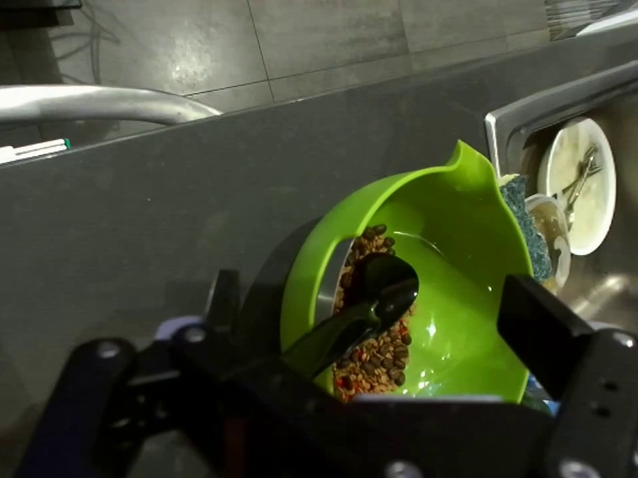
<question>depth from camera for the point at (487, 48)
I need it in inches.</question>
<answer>Depth: 78.9 inches.</answer>
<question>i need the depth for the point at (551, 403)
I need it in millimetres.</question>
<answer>That's 390 millimetres.</answer>
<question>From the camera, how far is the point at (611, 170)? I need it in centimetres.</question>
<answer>Looks like 87.4 centimetres.</answer>
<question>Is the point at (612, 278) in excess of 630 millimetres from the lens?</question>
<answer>Yes.</answer>
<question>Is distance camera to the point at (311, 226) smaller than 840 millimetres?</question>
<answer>Yes.</answer>
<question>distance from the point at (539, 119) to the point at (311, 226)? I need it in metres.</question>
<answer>Just about 0.317 metres.</answer>
